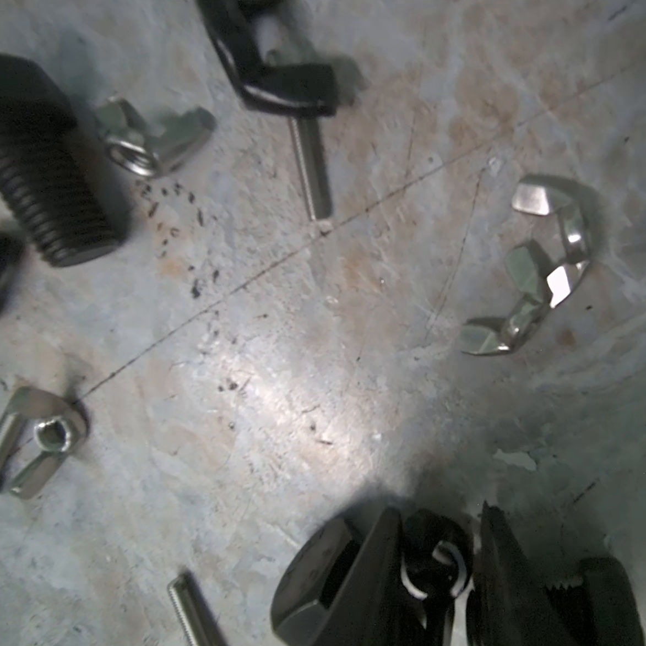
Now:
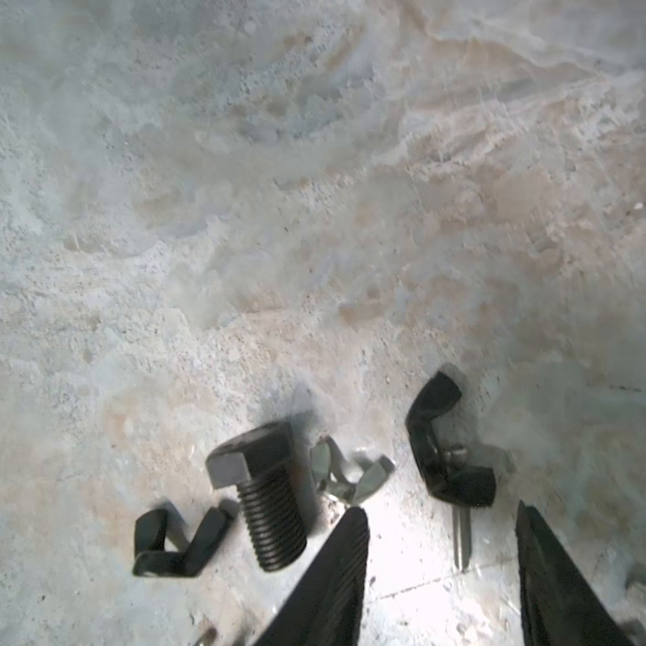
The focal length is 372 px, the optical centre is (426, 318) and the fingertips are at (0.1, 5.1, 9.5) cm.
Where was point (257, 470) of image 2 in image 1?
out of view
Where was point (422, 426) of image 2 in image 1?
[236, 21]
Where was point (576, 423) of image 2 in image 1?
[440, 1]
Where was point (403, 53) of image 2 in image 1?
out of view
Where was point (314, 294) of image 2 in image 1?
out of view
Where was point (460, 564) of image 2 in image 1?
[316, 220]
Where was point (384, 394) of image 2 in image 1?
[185, 19]
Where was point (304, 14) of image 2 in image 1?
out of view
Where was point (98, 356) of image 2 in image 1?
out of view
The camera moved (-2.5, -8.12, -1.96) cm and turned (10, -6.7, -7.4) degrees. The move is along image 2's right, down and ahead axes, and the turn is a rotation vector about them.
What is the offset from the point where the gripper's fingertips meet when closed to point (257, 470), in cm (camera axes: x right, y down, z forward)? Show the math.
Match in image 1: out of view, so can't triangulate
Depth by eye ~ 11.3 cm
Right of the camera ~ -5.2 cm
Down from the camera ~ 4.3 cm
From the fingertips = (right, down, depth) - fingertips = (-5.2, 4.3, 11.3) - (0.1, 5.1, 9.5) = (-5.3, -0.8, 1.8) cm
If I closed now, would that point be between the fingertips? no
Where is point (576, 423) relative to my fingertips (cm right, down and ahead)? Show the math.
Match in image 1: (440, 1)
Lens distortion: small
Corrected for the turn = (440, 1) rotated by (-10, 6.7, 7.4) degrees = (513, 102)
Disparity in y = 102 - 423 = -321 px
Pixels from centre = 102 - 318 = -216 px
Depth = (focal length * move down - pixels from centre * move ahead) / disparity = (372 * (-8.12) - (-216) * (-1.96)) / (-321) = (-3020.64 - 423.36) / (-321) = -3444 / (-321) = 10.7 cm
Right of the camera ~ 4.3 cm
Down from the camera ~ 2.8 cm
From the fingertips = (right, down, depth) - fingertips = (4.3, 2.8, 10.7) - (0.1, 5.1, 9.5) = (4.2, -2.3, 1.2) cm
If I closed now, would that point be between the fingertips? no
